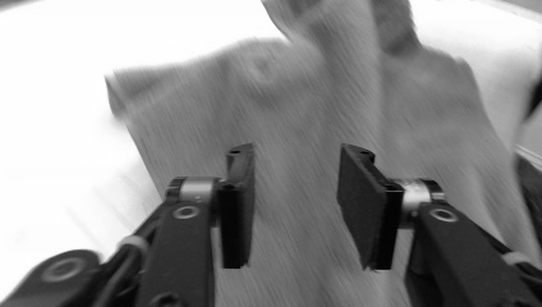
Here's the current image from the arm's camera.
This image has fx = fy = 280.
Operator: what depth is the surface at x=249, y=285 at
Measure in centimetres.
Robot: ~16.2 centimetres
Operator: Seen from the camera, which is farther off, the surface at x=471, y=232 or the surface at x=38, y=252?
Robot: The surface at x=38, y=252
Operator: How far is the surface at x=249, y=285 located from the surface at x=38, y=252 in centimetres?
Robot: ~13.0 centimetres
